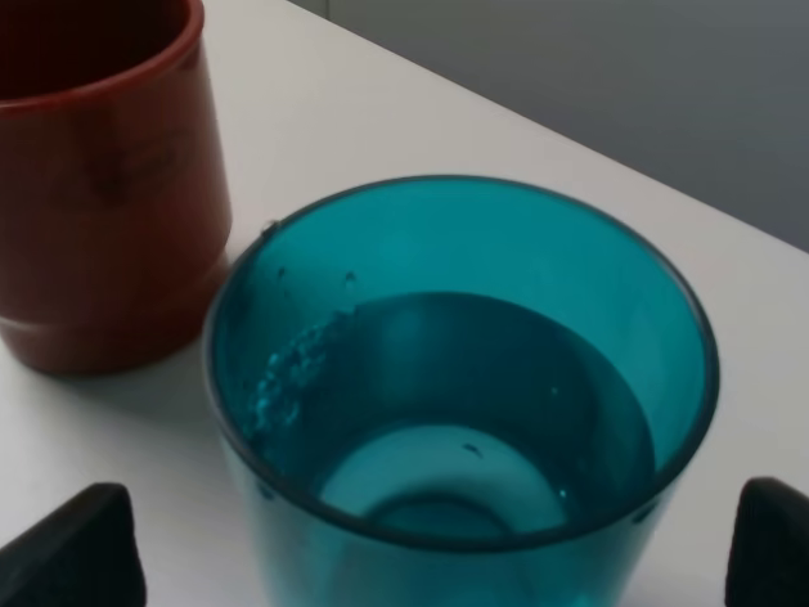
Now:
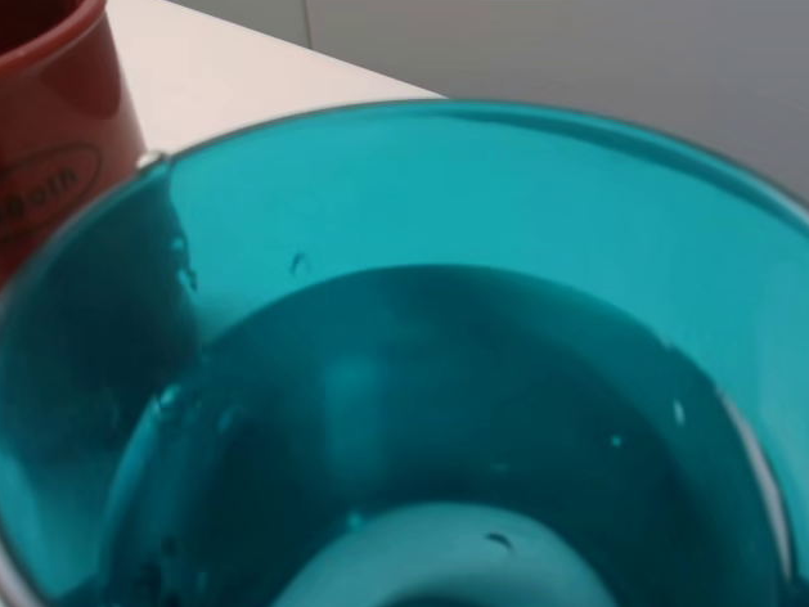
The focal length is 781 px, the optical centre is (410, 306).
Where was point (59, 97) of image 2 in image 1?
[171, 97]
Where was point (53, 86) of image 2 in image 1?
[168, 90]
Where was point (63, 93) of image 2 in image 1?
[173, 94]
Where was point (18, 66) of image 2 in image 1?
[148, 77]
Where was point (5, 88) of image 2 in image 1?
[138, 92]
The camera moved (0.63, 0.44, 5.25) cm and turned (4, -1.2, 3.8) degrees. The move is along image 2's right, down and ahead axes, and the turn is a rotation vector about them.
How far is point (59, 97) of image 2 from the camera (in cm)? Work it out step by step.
Same point in image 1: (171, 97)
Lens distortion: small
Corrected for the turn = (171, 97) rotated by (-4, 1.2, -3.8) degrees = (181, 171)
Parallax in x = 181 - 59 = 122 px
Pixels from centre = 181 - 410 = -229 px
Depth = (focal length * move right - pixels from centre * move ahead) / parallax = (781 * 0.63 - (-229) * 5.25) / 122 = (492.03 - (-1202.25)) / 122 = 1694.28 / 122 = 13.9 cm
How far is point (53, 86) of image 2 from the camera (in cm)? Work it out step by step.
Same point in image 1: (168, 90)
Lens distortion: small
Corrected for the turn = (168, 90) rotated by (-4, 1.2, -3.8) degrees = (178, 164)
Parallax in x = 178 - 53 = 125 px
Pixels from centre = 178 - 410 = -232 px
Depth = (focal length * move right - pixels from centre * move ahead) / parallax = (781 * 0.63 - (-232) * 5.25) / 125 = (492.03 - (-1218)) / 125 = 1710.03 / 125 = 13.7 cm
